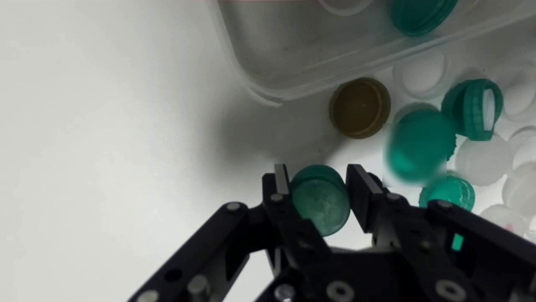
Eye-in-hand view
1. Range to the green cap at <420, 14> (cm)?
approx. 17.5 cm
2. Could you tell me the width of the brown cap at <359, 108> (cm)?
approx. 4.3 cm
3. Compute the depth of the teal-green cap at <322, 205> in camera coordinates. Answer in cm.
approx. 15.5 cm
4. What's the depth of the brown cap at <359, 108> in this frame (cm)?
approx. 19.3 cm
